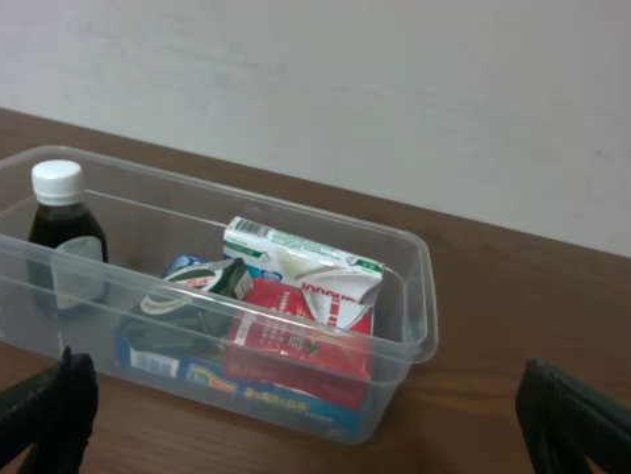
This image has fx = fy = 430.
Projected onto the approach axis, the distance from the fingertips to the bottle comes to 18.7 centimetres.
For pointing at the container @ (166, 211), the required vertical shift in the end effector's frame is down.
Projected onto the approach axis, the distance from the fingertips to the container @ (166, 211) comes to 25.5 centimetres.
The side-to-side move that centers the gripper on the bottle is 16.2 centimetres left.
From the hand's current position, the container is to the left.
